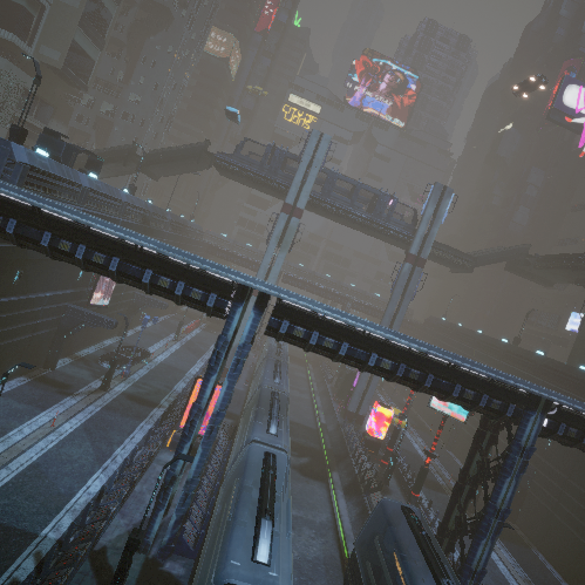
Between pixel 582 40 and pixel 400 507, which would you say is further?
pixel 582 40

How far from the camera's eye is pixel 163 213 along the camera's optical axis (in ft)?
137

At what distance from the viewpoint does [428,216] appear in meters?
38.6

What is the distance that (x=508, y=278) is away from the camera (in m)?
69.5

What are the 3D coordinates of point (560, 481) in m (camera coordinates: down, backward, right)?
(14.46, -27.65, 20.66)

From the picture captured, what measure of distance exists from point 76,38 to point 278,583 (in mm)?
53994

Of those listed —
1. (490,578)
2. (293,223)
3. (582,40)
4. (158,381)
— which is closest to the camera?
(490,578)

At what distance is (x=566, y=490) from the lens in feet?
88.4

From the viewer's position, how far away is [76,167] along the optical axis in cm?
3945

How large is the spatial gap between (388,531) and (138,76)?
6686 cm

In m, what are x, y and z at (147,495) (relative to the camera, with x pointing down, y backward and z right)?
(10.15, -19.79, -7.20)

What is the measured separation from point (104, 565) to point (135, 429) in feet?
33.7

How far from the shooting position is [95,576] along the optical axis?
48.8 ft

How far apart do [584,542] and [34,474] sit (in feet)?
110

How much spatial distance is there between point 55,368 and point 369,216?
31.1 meters

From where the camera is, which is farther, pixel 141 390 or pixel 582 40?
pixel 582 40

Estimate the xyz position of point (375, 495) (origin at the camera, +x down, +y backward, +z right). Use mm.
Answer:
(14159, -26284, 5922)

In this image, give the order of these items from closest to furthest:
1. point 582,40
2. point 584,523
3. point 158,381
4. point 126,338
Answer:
point 584,523
point 158,381
point 126,338
point 582,40

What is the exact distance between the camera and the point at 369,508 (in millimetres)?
25417

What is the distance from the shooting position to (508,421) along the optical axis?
16543mm

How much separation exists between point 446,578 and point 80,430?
803 inches

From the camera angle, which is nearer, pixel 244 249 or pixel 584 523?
pixel 584 523

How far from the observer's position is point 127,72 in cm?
6254
